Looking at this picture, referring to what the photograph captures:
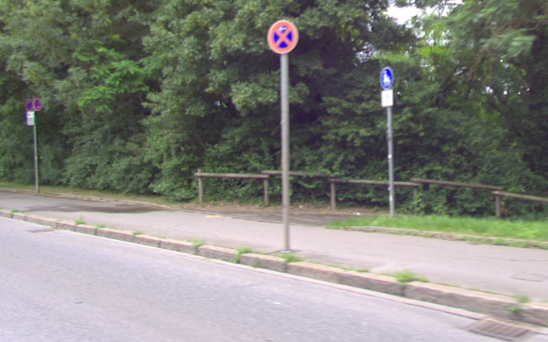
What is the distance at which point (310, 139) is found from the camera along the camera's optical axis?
14413mm

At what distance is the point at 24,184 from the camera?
2886 cm

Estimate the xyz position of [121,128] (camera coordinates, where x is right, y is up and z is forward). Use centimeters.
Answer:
(-447, 126, 1794)

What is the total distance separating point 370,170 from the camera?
14.2 metres

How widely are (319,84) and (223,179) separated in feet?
10.7

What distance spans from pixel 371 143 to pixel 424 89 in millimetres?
1837

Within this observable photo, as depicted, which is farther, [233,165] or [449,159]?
[233,165]

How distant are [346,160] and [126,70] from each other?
250 inches

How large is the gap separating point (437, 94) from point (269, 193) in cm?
473

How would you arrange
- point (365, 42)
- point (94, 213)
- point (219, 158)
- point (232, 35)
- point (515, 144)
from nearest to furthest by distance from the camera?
point (232, 35) < point (365, 42) < point (219, 158) < point (94, 213) < point (515, 144)

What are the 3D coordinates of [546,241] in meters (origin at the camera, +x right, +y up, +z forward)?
(3.53, -0.90, 7.03)

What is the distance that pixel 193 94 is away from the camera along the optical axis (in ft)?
47.5

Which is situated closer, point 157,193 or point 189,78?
point 189,78

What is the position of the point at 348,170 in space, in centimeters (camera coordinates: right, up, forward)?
(184, 1, 1395)

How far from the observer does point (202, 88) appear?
46.7 feet

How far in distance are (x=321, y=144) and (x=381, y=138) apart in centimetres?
170

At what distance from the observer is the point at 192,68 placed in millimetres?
13467

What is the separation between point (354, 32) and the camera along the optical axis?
13093mm

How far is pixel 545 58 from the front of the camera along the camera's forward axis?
1827cm

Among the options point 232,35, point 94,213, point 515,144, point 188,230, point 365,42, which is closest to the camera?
point 188,230

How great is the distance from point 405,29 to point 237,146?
505 cm

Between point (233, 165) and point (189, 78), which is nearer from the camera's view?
point (189, 78)

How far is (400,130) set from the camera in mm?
13447
